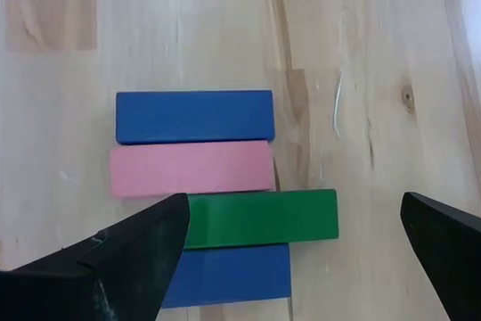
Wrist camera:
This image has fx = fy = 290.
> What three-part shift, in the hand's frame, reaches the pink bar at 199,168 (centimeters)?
left by 4.5; up by 0.4; forward by 3.0
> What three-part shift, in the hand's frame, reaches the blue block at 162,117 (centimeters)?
left by 6.3; up by 2.6; forward by 3.9
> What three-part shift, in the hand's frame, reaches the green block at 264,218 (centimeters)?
left by 1.5; down by 1.8; forward by 2.2
